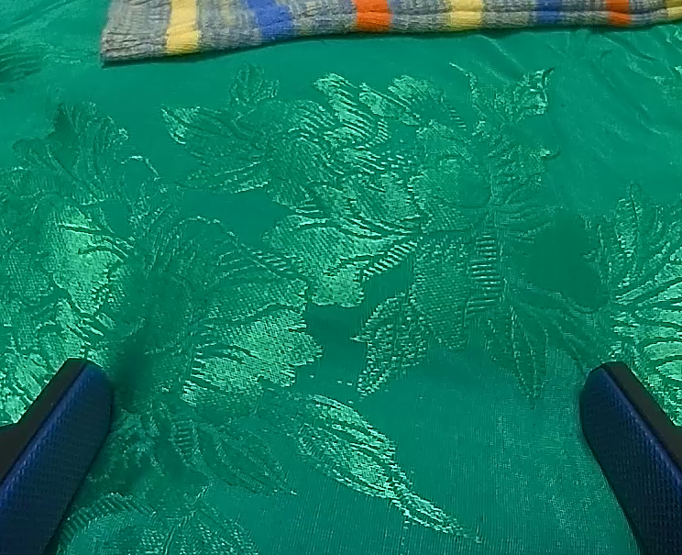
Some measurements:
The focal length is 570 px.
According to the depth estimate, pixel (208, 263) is 11.3 centimetres from the camera.
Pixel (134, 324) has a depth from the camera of 10.6 centimetres.
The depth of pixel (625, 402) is 8.3 centimetres.
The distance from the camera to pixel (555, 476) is 8.7 centimetres.
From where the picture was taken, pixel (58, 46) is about 16.1 centimetres away.
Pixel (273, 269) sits 11.3 centimetres from the camera.
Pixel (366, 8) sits 16.0 centimetres from the camera.
